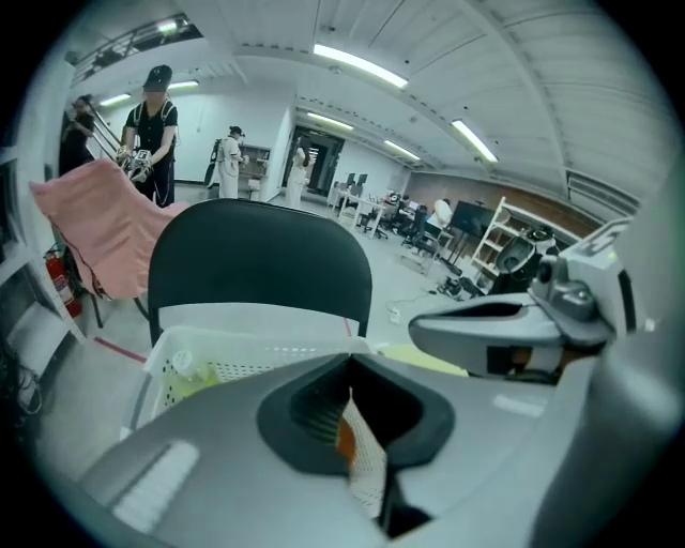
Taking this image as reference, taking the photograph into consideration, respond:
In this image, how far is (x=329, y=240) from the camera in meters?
0.296

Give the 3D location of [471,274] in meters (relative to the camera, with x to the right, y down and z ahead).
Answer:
(2.798, 0.014, 3.138)

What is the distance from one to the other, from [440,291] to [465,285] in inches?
39.97

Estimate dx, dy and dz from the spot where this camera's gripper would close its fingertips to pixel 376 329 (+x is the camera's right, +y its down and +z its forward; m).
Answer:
(0.209, 0.370, 1.079)

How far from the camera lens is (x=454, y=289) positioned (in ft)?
7.466

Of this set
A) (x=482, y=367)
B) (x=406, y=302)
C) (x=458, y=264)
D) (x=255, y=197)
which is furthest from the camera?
(x=458, y=264)

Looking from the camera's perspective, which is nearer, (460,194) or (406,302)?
(406,302)

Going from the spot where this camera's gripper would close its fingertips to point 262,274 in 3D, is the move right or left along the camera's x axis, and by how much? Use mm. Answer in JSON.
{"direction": "left", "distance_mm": 156}

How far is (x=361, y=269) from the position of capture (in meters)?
0.321

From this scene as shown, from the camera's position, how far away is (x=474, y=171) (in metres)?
3.306

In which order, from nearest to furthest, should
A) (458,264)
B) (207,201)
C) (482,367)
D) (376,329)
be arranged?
(482,367)
(207,201)
(376,329)
(458,264)

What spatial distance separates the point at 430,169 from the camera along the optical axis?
15.213 ft

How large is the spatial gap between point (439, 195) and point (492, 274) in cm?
316.4

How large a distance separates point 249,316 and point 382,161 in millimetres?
5700

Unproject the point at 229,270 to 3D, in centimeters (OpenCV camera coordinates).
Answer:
(-19.9, -0.6, 23.6)

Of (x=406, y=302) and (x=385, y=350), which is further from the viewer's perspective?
(x=406, y=302)

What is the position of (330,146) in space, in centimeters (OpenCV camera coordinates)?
(-56.6, -409.6, 435.0)

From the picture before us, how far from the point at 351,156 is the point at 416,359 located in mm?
5592

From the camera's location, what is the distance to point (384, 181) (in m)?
4.938

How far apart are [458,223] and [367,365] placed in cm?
460.7

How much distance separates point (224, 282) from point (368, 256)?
7.626 feet

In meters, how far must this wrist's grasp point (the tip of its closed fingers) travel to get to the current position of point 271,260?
0.222

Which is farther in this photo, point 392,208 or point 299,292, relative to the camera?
point 392,208

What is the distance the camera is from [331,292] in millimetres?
312

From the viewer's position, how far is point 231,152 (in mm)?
1878

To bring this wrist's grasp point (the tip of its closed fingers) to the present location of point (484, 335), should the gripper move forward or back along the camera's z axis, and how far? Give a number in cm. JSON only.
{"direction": "back", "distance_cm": 3.8}

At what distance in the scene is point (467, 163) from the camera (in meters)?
3.345
